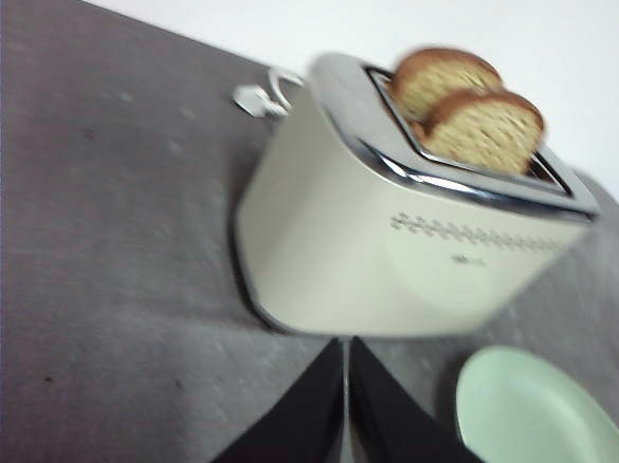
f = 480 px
> Exercise: find the lateral displacement from the fingertips to the bread. I need it in centimeters.
9.4 centimetres right
> Please report the up or down distance, in the wrist camera image, between the gripper's pointing line and the bread. I need it in centimeters.
2.1 centimetres up
> Is the gap between the fingertips and the toaster smaller than 11 centimetres? Write 1 for yes and 0 for no.
0
> how far is the bread in front of gripper along the direction its pointing
I need it in centimeters.
23.3 centimetres
